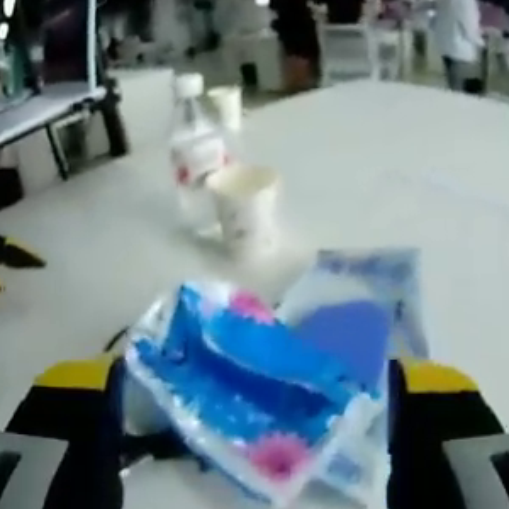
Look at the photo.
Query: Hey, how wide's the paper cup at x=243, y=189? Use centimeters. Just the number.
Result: 5.6
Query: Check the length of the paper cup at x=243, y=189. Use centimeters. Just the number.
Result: 9.8
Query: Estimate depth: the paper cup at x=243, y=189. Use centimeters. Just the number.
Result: 34.8
